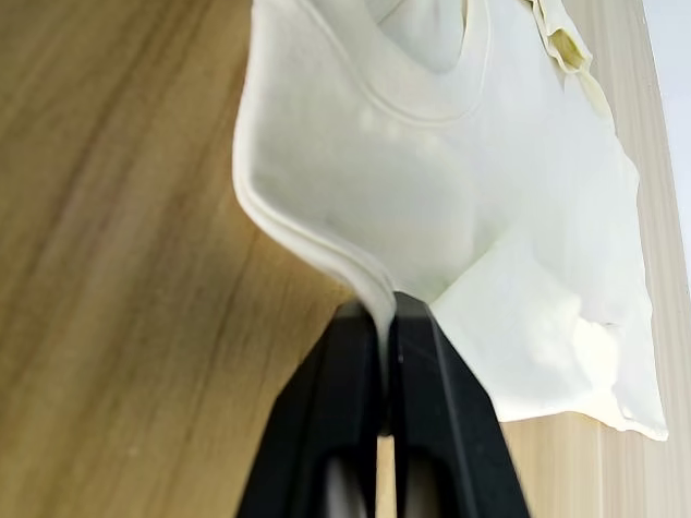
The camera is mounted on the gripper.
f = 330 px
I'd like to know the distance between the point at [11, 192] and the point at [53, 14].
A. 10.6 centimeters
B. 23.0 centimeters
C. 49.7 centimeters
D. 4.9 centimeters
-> D.
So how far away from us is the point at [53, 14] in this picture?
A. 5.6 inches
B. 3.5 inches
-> B.
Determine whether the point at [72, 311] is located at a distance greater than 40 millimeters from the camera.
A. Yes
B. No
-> A.
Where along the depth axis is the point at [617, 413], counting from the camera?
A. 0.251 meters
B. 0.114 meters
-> A.
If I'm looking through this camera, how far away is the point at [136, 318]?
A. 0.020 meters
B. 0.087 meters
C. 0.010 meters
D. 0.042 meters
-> B.
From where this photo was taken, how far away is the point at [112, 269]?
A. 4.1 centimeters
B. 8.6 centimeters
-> B.
